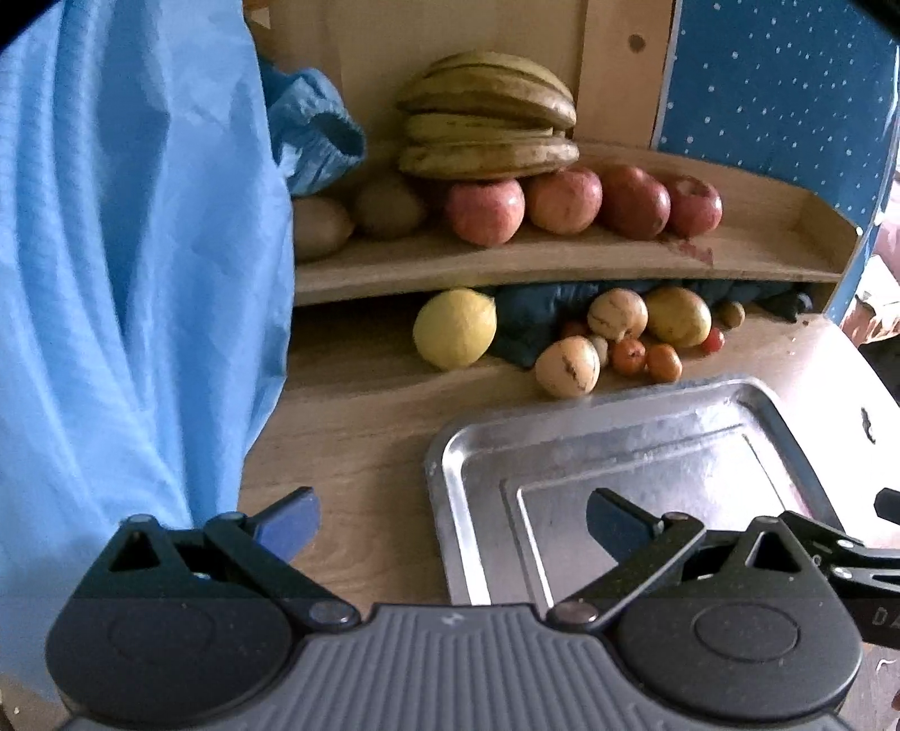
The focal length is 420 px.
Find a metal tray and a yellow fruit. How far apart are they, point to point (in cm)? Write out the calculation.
Metal tray: pixel (714, 450), depth: about 26.9 cm
Yellow fruit: pixel (454, 328), depth: about 29.0 cm
Difference in the image plane: about 21.5 cm
Depth difference = 29.0 - 26.9 = 2.1 cm
Total distance = sqrt(difference in the image plane^2 + depth difference^2) = sqrt(21.5^2 + 2.1^2) = 21.6 cm
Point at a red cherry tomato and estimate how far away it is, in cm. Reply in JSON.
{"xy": [714, 341], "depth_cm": 32.7}
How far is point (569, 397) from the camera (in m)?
0.283
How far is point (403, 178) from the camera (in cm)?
29.9
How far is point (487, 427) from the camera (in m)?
0.270
